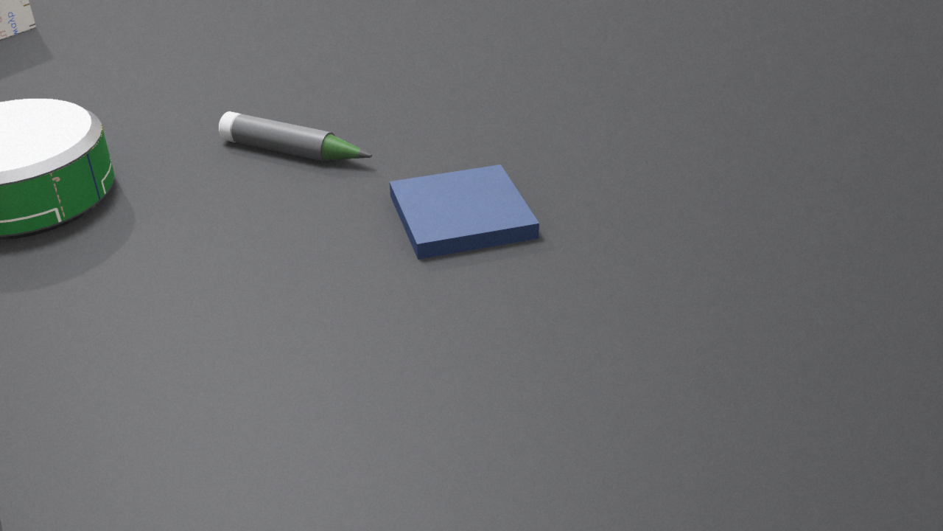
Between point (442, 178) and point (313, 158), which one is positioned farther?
point (313, 158)

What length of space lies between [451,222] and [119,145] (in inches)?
8.05

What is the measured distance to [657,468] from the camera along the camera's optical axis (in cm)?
31.5

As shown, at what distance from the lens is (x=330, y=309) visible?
1.273 feet

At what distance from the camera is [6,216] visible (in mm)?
422

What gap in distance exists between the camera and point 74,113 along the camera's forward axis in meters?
0.461

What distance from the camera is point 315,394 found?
0.347 meters

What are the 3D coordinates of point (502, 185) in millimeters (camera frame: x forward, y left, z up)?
(453, -15, 39)

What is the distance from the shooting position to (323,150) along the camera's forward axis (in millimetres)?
482

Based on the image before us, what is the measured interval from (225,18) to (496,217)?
0.337 meters

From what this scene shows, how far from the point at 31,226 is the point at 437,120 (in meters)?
0.218

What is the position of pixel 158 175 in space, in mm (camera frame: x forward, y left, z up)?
(480, 161, 46)

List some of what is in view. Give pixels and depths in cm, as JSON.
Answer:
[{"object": "marker", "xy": [286, 138], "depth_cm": 48.7}]

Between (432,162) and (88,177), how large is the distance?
16.8cm

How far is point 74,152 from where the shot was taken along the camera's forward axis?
1.419ft

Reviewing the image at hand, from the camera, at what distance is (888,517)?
29.8 centimetres

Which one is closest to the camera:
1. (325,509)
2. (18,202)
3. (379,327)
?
(325,509)

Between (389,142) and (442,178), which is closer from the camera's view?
(442,178)
